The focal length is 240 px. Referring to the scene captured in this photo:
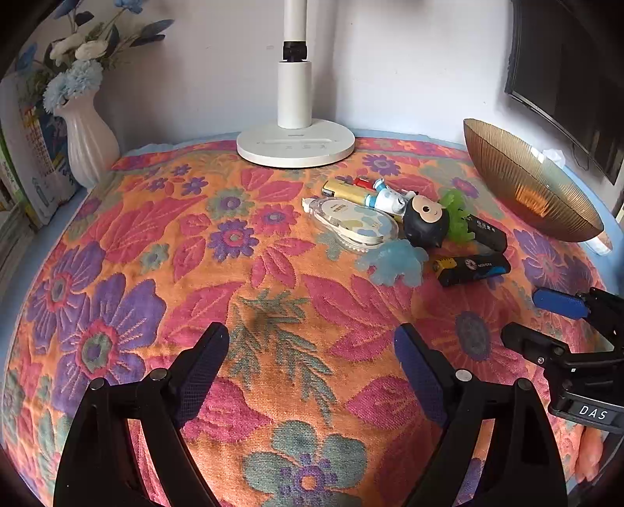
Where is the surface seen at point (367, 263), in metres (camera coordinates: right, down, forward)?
(0.037, 0.001, 0.147)

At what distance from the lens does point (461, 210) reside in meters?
0.18

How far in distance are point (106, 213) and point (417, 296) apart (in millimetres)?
314

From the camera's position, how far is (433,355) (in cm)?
8.0

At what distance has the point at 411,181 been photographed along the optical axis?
0.806 feet

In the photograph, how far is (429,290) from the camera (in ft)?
0.49

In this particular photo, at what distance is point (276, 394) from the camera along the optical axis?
0.348 feet

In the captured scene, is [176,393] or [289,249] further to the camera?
[289,249]

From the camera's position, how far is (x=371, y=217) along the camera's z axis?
17.1 centimetres

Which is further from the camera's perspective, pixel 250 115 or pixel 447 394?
pixel 250 115

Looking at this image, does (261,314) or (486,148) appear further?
(486,148)

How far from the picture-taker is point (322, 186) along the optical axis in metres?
0.23

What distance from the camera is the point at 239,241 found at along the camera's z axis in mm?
176

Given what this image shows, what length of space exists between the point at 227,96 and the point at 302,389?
423 millimetres

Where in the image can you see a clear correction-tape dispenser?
(353, 222)

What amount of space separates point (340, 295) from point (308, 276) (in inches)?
0.97

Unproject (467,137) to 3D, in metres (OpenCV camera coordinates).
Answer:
(0.203, -0.158, 0.229)

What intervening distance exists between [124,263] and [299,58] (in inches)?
12.13
